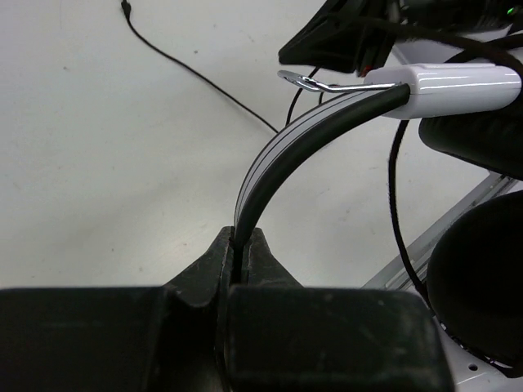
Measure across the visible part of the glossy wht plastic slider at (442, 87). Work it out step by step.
Physical size ≈ 1.7 cm
Edge pixels: (441, 63), (445, 115)
Apparent size = √((445 − 441)² + (115 − 63)²) = 52 px
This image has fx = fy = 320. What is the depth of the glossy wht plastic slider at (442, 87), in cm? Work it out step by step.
Distance = focal length × physical size ÷ apparent size = 320 × 1.7 ÷ 52 = 10.5 cm
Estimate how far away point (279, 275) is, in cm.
8.7
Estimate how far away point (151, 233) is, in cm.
44.2
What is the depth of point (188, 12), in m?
0.577
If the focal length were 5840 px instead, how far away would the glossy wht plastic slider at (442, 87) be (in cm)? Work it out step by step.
Distance = focal length × physical size ÷ apparent size = 5840 × 1.7 ÷ 52 = 190.9 cm
